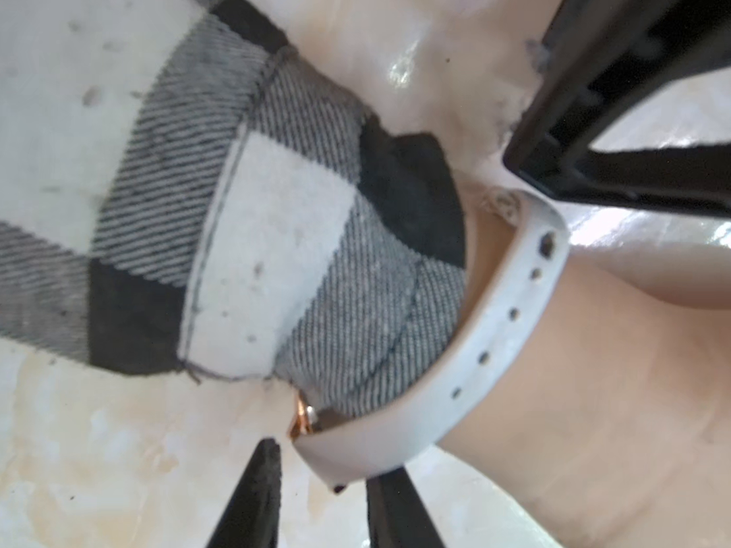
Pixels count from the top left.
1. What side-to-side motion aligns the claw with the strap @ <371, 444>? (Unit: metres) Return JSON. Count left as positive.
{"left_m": -0.007}
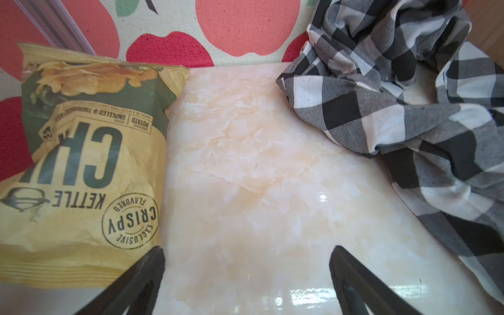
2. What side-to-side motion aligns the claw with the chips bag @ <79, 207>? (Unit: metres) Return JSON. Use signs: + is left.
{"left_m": 0.141}
